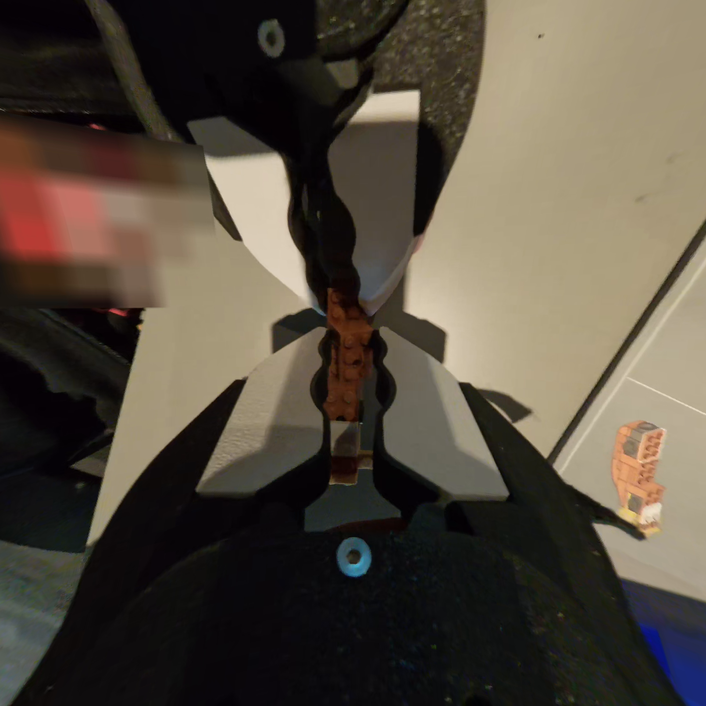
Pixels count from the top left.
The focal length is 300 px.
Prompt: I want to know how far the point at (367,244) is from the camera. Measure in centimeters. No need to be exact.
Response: 11

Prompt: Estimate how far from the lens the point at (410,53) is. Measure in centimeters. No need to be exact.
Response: 7

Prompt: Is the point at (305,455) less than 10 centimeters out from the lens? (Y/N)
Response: Y.

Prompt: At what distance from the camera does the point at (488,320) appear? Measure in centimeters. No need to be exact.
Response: 16

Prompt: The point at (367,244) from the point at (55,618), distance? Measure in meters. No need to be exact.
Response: 2.11

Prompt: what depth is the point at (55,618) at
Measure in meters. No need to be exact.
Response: 1.28

